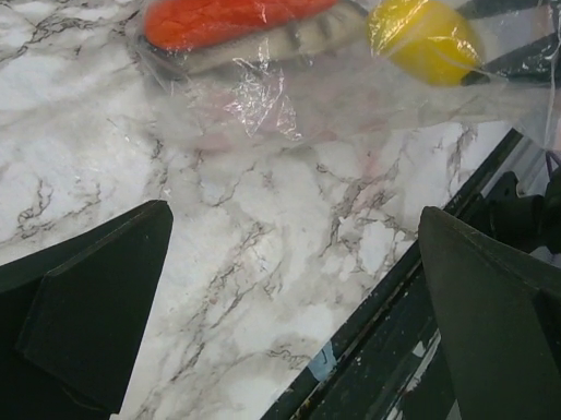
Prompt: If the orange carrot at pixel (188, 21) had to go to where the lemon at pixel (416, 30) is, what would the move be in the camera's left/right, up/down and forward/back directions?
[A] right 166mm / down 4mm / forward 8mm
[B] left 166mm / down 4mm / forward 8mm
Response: A

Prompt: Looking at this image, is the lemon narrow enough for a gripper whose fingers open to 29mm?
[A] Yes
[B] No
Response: B

